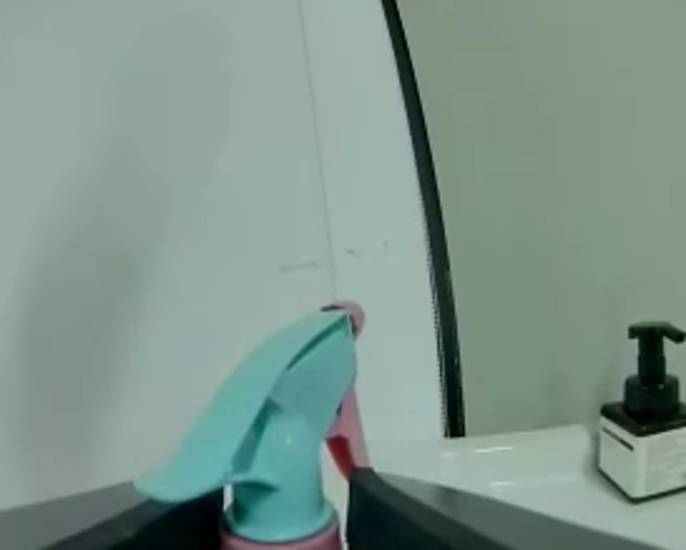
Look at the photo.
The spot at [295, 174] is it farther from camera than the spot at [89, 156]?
no
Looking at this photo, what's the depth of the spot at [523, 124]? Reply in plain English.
That's 51.5 centimetres.
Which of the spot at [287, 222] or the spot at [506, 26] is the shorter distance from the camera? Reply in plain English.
I'd say the spot at [287, 222].
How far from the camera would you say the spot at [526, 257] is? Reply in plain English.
I'd say 50.3 centimetres.
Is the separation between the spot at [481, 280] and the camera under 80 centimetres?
yes
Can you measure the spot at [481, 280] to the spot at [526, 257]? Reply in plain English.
They're about 7.0 centimetres apart.
